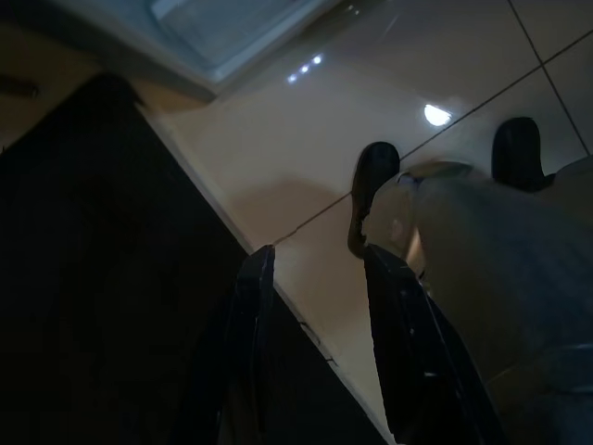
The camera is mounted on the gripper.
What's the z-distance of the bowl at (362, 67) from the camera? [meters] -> Bowl not visible
